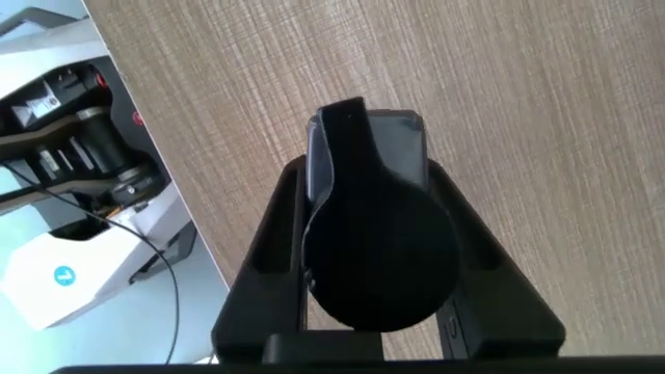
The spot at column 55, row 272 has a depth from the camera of 744 millimetres.
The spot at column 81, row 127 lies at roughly 734 millimetres from the camera.
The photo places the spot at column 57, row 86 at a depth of 708 millimetres.
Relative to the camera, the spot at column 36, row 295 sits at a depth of 750 millimetres.
